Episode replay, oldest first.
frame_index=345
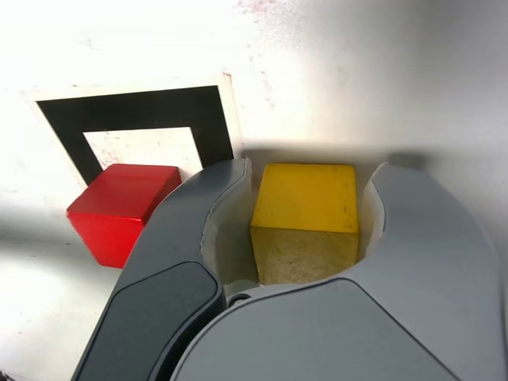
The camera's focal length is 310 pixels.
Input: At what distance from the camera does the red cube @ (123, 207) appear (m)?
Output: Roughly 0.139m from the viewpoint.
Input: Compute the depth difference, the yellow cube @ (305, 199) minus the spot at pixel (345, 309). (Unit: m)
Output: 0.065m more distance.
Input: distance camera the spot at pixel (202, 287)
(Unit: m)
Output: Estimated at 0.070m.
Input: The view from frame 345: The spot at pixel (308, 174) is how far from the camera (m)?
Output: I'd say 0.134m.
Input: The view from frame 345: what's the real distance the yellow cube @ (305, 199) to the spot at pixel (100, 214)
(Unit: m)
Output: Approximately 0.089m.
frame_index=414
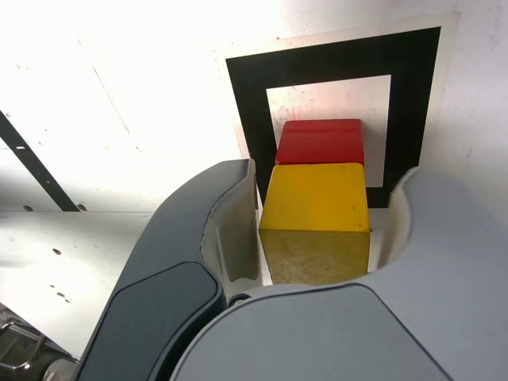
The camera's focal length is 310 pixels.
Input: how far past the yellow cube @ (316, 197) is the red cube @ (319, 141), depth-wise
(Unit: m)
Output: About 0.030m further away.
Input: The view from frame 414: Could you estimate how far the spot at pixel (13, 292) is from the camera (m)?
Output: Around 0.445m.
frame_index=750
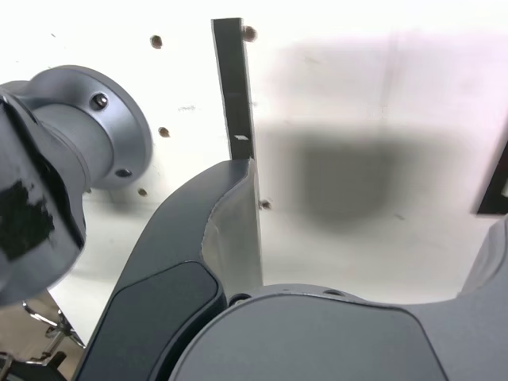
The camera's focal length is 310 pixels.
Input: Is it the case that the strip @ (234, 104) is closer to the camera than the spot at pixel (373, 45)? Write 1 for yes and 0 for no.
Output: 0
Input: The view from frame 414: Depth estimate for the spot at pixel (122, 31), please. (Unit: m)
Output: 0.159m.
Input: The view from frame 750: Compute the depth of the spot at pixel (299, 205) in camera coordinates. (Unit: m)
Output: It's 0.265m away.
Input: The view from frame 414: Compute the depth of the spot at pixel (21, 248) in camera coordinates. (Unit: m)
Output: 0.347m or so.
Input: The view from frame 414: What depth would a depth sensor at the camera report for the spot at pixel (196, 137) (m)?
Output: It's 0.193m away.
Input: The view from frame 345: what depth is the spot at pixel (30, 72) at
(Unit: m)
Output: Close to 0.144m.
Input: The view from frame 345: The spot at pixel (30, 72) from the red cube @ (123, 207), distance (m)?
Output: Roughly 0.078m.
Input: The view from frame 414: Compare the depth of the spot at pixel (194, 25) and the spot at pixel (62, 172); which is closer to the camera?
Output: The closer one is the spot at pixel (194, 25).
